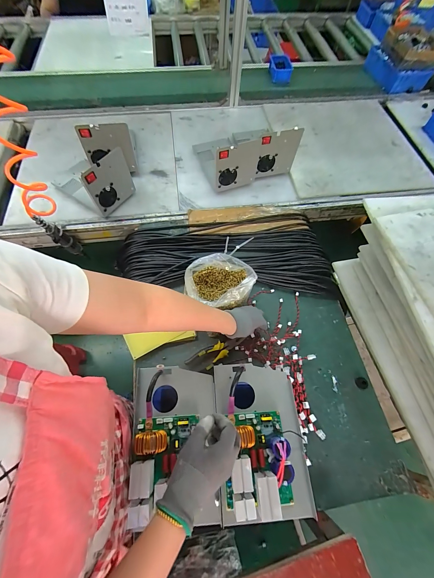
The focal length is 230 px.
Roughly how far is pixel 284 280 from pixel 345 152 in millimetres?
685

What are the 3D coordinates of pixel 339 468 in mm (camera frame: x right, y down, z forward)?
(274, 401, 524)

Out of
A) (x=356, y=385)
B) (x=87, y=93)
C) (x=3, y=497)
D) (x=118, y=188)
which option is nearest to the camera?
(x=3, y=497)

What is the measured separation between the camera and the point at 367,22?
5.024 feet

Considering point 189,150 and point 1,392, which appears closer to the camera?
point 1,392

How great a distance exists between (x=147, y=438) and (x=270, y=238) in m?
0.64

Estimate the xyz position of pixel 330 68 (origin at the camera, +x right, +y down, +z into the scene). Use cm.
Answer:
(61.0, -119.0, 126.6)

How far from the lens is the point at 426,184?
0.92 m

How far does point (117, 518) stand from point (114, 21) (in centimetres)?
132.1

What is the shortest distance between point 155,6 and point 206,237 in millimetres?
1711

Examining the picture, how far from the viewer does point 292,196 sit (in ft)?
2.85

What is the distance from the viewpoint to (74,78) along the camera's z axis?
1.11m

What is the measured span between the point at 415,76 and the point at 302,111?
22.11 inches

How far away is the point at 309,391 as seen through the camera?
59.3 cm

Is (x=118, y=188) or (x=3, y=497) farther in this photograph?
(x=118, y=188)

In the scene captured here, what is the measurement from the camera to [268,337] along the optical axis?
0.65m

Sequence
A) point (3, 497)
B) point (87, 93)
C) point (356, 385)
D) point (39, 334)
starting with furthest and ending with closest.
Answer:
point (87, 93)
point (356, 385)
point (39, 334)
point (3, 497)

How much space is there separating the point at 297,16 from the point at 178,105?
4.238 feet

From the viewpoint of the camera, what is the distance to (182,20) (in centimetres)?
153.6

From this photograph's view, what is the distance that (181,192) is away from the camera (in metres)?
0.86

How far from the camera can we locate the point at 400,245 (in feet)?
1.57

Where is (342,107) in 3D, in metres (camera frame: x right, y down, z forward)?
(0.607, -0.876, 1.132)

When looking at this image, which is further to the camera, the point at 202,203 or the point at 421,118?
the point at 421,118
